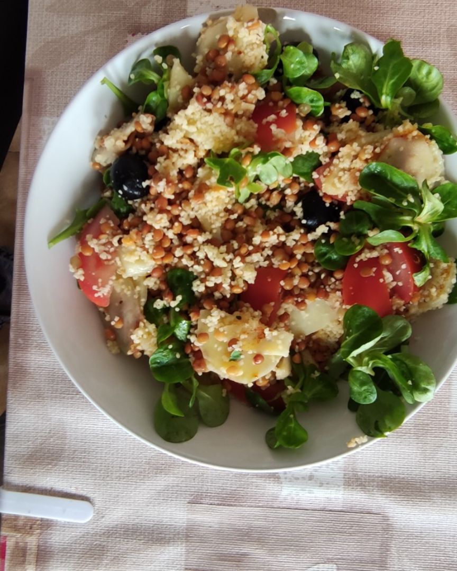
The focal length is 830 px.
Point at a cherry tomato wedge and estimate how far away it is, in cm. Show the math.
Pixel: (95, 262)
Edge pixels: (97, 304), (104, 206)
Size in pixels = √((104 − 97)² + (304 − 206)²) = 98 px
Physical size ≈ 4.6 cm
Distance = focal length × physical size ÷ size in pixels = 830 × 4.6 ÷ 98 = 39.0 cm
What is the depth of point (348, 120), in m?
0.390
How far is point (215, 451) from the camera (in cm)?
39.0
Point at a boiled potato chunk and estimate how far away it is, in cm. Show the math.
Pixel: (244, 343)
Edge pixels: (197, 330), (288, 356)
Size in pixels = √((288 − 197)² + (356 − 330)²) = 95 px
Physical size ≈ 4.3 cm
Distance = focal length × physical size ÷ size in pixels = 830 × 4.3 ÷ 95 = 37.6 cm
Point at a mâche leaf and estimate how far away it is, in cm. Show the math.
Pixel: (391, 72)
Edge pixels: (384, 107), (396, 41)
Size in pixels = √((396 − 384)² + (107 − 41)²) = 67 px
Physical size ≈ 3.0 cm
Distance = focal length × physical size ÷ size in pixels = 830 × 3.0 ÷ 67 = 37.2 cm
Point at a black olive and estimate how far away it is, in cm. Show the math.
Pixel: (129, 176)
Edge pixels: (125, 155), (134, 200)
Size in pixels = √((134 − 125)² + (200 − 155)²) = 46 px
Physical size ≈ 2.1 cm
Distance = focal length × physical size ÷ size in pixels = 830 × 2.1 ÷ 46 = 37.9 cm
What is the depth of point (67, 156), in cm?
38.7
